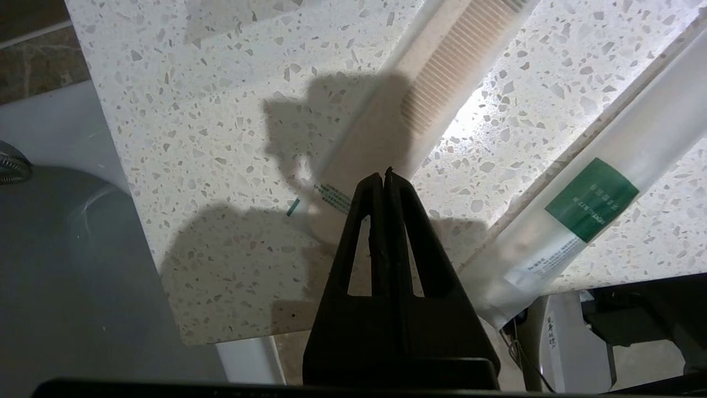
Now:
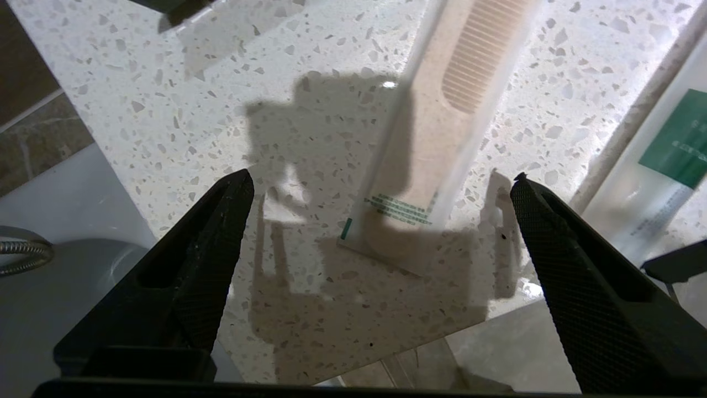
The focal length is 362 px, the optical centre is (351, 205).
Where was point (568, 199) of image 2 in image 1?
[485, 226]
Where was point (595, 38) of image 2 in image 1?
[536, 96]
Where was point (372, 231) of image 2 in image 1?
[314, 214]
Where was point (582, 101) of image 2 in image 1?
[515, 146]
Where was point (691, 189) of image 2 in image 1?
[584, 242]
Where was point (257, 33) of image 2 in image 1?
[255, 19]
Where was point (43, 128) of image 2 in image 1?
[50, 52]
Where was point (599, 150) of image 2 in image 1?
[521, 192]
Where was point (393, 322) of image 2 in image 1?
[317, 300]
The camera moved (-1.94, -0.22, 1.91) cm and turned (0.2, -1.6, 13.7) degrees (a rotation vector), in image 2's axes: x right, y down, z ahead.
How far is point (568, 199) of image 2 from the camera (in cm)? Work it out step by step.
Match in image 1: (485, 226)
Lens distortion: small
Corrected for the turn = (485, 226) rotated by (-0.2, 1.6, -13.7) degrees = (498, 194)
Disparity in x = 498 - 568 = -70 px
Pixels from centre = 498 - 351 = 147 px
Depth = (focal length * move right - pixels from centre * move ahead) / disparity = (362 * (-1.94) - 147 * 1.91) / (-70) = (-702.28 - 280.77) / (-70) = -983.05 / (-70) = 14.0 cm
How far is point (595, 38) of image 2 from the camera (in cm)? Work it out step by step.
Match in image 1: (536, 96)
Lens distortion: small
Corrected for the turn = (536, 96) rotated by (-0.2, 1.6, -13.7) degrees = (517, 53)
Disparity in x = 517 - 595 = -78 px
Pixels from centre = 517 - 351 = 166 px
Depth = (focal length * move right - pixels from centre * move ahead) / disparity = (362 * (-1.94) - 166 * 1.91) / (-78) = (-702.28 - 317.06) / (-78) = -1019.34 / (-78) = 13.1 cm
